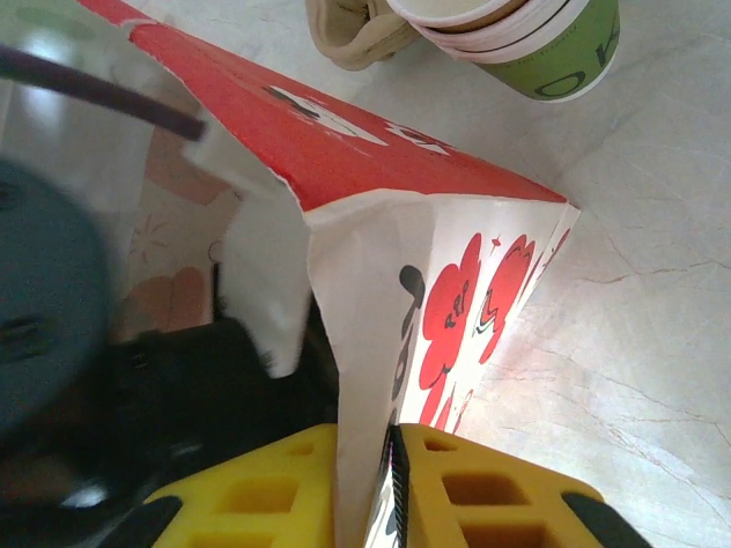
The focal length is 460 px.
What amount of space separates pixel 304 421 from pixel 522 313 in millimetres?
199

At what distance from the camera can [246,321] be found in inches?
6.31

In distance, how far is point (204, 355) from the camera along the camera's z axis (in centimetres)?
14.4

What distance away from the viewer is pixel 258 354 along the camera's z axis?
0.500ft

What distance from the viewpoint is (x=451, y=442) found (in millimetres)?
79

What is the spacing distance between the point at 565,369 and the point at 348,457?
0.812 ft

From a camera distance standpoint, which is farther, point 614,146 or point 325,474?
point 614,146

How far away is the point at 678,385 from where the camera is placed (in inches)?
9.90

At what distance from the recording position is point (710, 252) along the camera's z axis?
0.798 ft

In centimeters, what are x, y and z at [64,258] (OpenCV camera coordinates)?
(-5.0, -0.3, 7.4)

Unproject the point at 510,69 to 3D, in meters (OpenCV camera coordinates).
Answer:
(0.072, -0.101, 0.225)

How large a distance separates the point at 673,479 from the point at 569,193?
175 millimetres

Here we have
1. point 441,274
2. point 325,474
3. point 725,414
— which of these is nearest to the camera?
point 325,474

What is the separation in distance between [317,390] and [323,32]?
0.942 ft

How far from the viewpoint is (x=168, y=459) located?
12.5 centimetres

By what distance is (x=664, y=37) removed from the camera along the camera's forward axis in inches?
10.11

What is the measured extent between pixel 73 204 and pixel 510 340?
0.28m

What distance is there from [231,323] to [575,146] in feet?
0.78

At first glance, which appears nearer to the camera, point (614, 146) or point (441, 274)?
point (441, 274)

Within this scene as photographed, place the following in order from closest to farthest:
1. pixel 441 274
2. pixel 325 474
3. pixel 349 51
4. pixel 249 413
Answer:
pixel 325 474
pixel 441 274
pixel 249 413
pixel 349 51

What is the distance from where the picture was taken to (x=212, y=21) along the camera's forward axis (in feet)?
1.71

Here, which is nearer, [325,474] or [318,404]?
[325,474]

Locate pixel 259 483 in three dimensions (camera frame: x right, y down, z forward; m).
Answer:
(-0.016, 0.033, 0.070)
